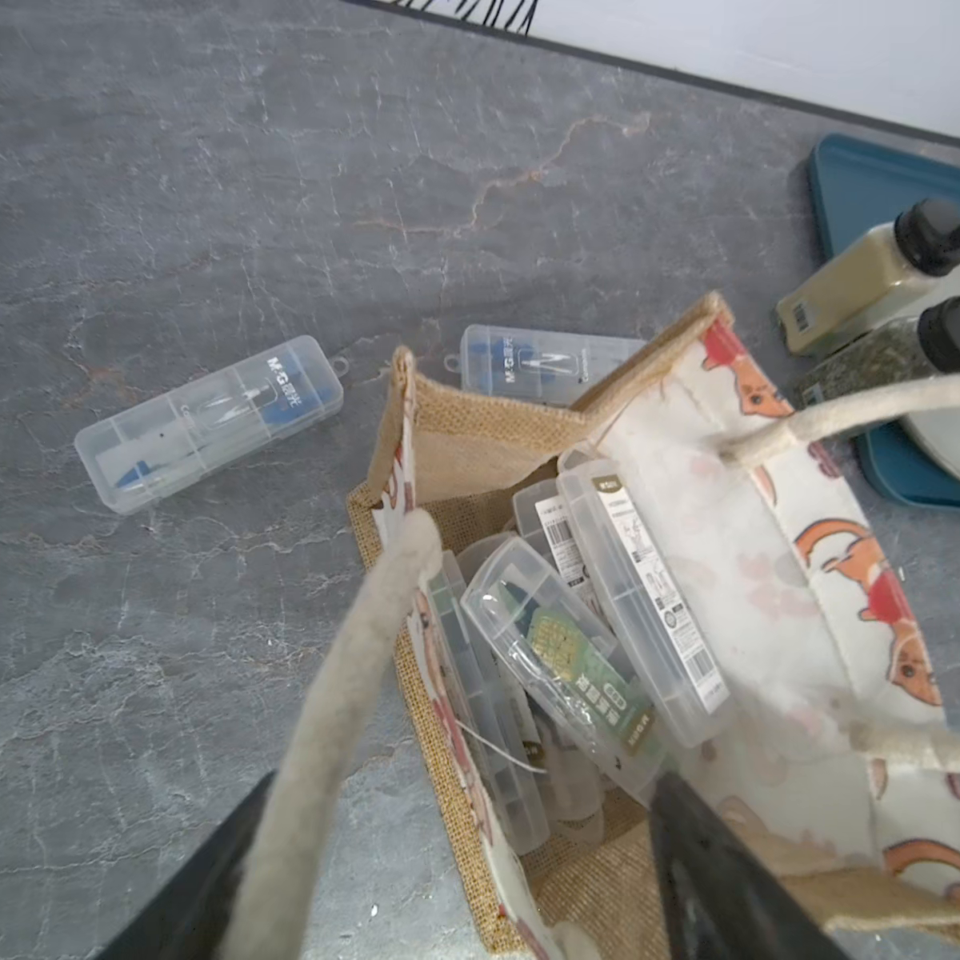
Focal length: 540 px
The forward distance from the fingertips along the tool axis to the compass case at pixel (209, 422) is one hundred ninety-four millimetres.
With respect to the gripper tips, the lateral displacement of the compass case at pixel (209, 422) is one hundred thirty-four millimetres left.
